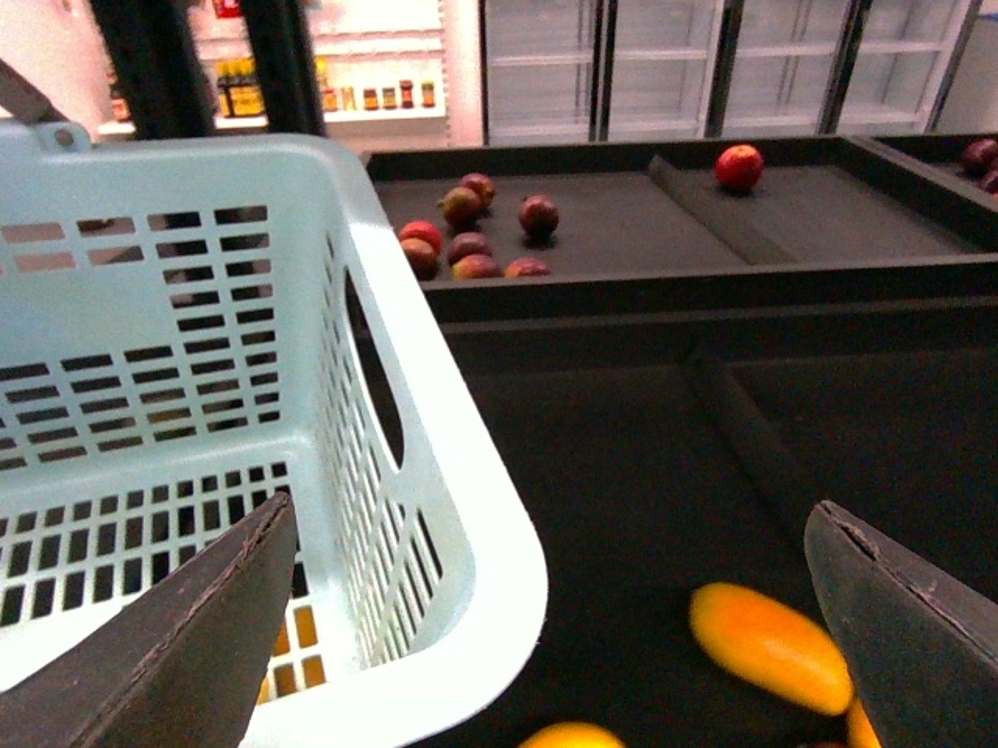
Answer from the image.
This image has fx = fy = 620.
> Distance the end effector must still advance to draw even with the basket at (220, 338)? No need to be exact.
approx. 24 centimetres
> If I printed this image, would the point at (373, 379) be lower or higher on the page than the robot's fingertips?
higher
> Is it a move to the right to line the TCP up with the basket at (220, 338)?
no
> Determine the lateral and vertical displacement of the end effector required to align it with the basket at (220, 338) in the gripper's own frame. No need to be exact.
left 17 centimetres / down 9 centimetres
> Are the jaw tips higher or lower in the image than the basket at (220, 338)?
lower
